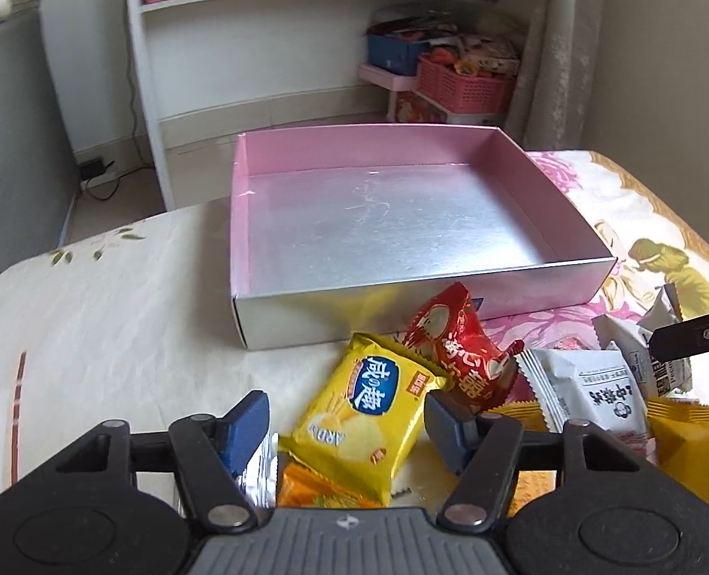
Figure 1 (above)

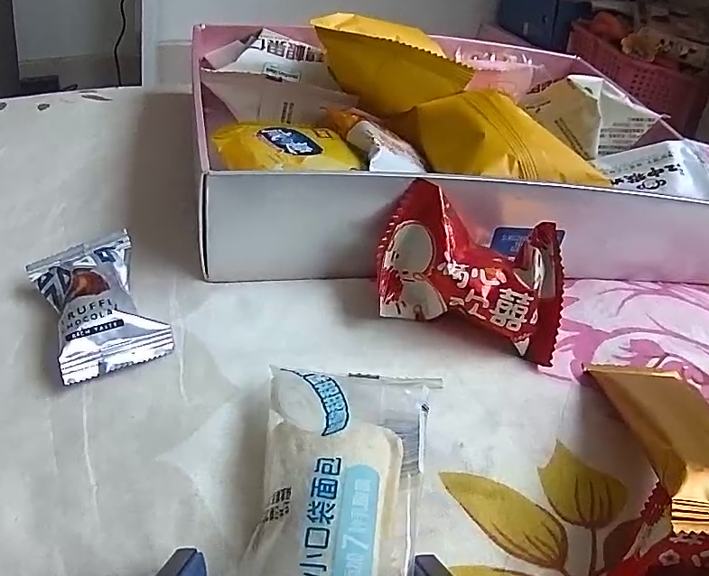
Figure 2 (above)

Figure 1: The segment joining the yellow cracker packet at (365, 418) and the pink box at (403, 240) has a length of 6.2 inches.
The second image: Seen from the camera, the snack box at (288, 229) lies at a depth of 9.6 inches.
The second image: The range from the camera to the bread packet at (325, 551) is 5.5 inches.
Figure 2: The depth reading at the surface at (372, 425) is 6.7 inches.
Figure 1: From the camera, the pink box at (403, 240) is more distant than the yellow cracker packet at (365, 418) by 4.7 inches.
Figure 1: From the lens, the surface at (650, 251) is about 13.2 inches away.
